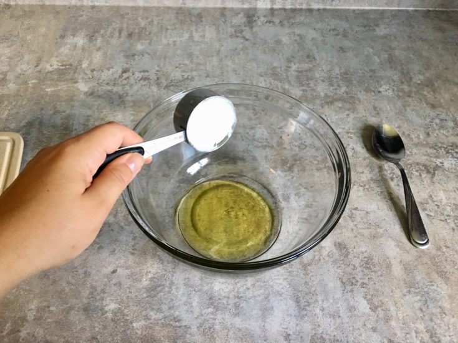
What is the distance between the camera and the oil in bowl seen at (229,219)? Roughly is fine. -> 61cm
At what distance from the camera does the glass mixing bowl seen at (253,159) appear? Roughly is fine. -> 65cm
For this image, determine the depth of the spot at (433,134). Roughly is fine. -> 67cm
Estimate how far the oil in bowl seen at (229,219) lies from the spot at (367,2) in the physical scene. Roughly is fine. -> 41cm
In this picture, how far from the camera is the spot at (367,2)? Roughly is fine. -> 82cm
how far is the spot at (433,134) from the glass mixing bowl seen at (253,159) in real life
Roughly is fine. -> 21cm
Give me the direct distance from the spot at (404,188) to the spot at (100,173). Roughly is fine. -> 32cm
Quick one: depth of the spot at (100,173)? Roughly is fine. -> 49cm
